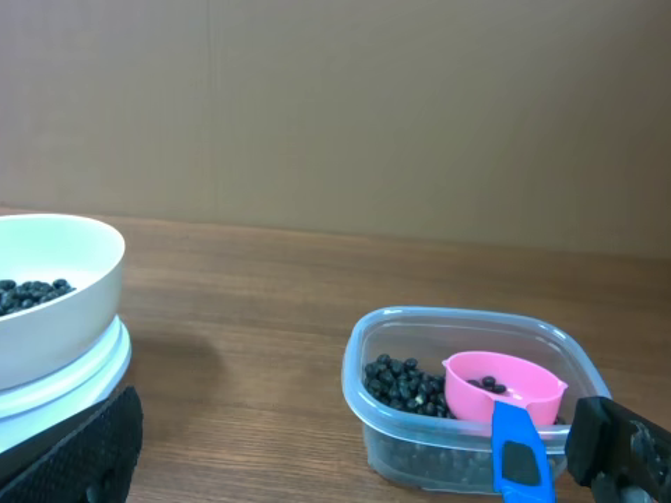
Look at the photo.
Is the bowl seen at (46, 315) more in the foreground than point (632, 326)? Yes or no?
yes
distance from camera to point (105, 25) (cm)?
Approximately 55.5 cm.
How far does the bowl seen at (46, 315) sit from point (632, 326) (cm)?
51.8 cm or so.
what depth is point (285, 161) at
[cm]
The depth is 60.4 cm.
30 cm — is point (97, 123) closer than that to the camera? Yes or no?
no
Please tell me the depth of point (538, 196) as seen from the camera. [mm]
It's about 590 mm away.
